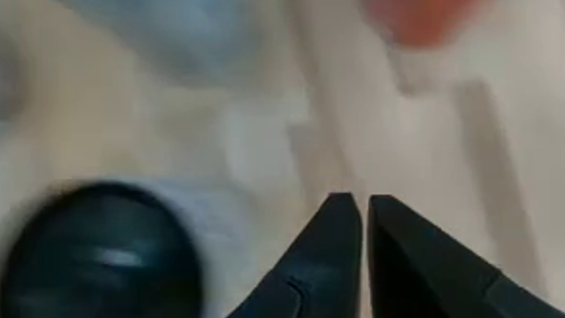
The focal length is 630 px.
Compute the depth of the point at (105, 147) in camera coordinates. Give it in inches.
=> 12.1 inches
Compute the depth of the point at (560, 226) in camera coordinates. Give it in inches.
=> 11.4 inches
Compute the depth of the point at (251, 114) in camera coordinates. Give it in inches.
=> 11.9 inches
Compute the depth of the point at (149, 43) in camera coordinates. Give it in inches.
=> 8.9 inches
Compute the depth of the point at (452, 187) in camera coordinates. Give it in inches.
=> 11.6 inches
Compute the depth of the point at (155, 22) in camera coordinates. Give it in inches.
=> 7.8 inches
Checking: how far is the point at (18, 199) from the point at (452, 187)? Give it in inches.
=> 8.2 inches
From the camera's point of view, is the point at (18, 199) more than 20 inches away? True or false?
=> False
